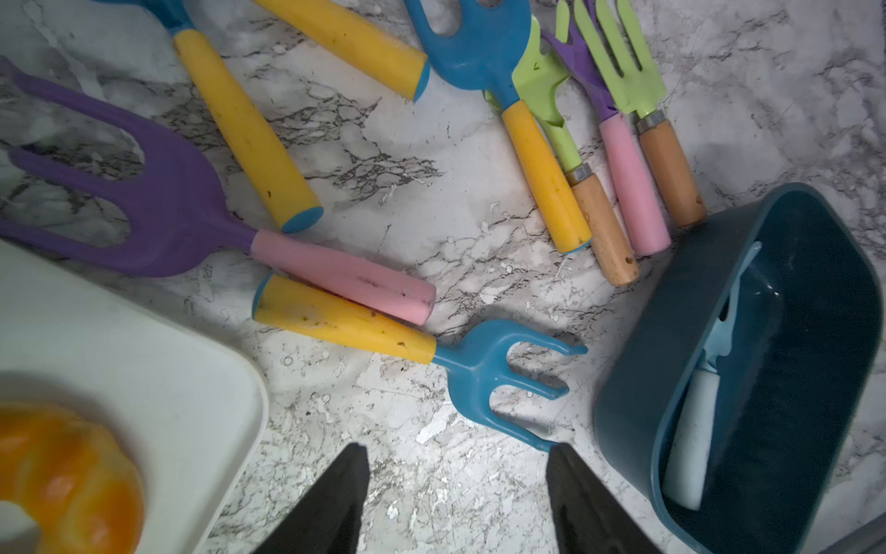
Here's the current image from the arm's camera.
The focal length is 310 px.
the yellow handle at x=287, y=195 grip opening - 2.1 centimeters
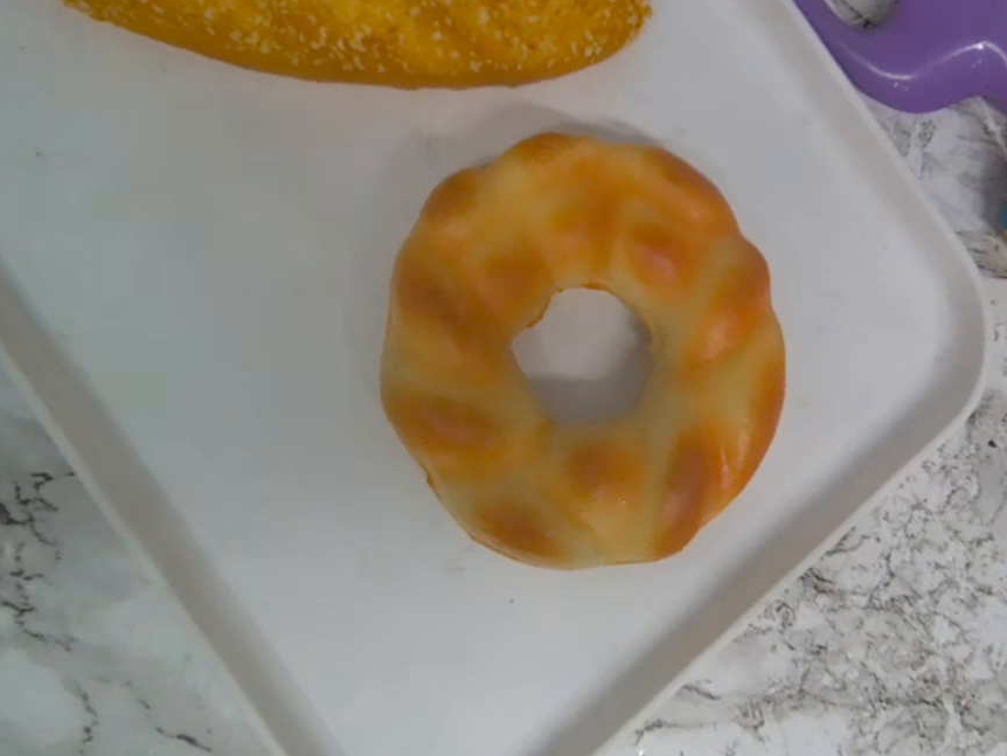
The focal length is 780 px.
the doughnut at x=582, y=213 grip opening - 9.9 centimeters
